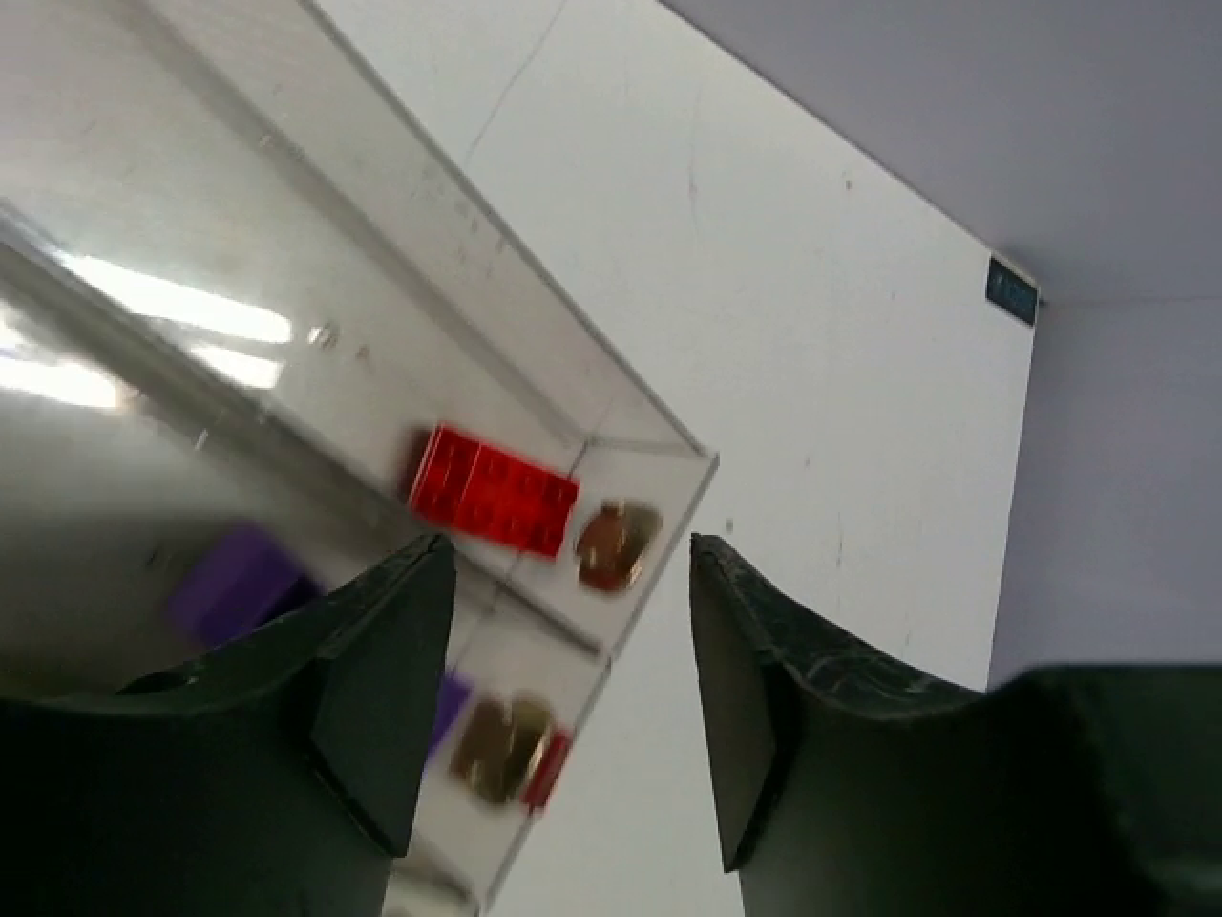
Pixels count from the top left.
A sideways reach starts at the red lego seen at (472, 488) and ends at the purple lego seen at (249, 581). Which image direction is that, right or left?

left

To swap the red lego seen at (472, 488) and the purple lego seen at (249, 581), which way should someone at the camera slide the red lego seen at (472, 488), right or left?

left

